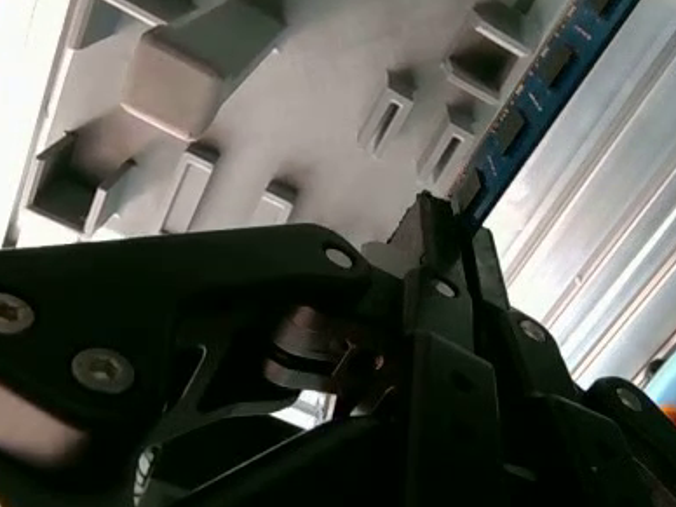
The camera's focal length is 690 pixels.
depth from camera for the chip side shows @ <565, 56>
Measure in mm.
147 mm
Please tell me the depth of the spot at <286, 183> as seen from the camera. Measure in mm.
394 mm
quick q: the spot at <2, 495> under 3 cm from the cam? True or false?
false
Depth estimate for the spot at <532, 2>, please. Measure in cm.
34.3 cm
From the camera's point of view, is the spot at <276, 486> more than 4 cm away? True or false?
true
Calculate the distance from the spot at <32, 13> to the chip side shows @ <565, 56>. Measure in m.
0.314 m
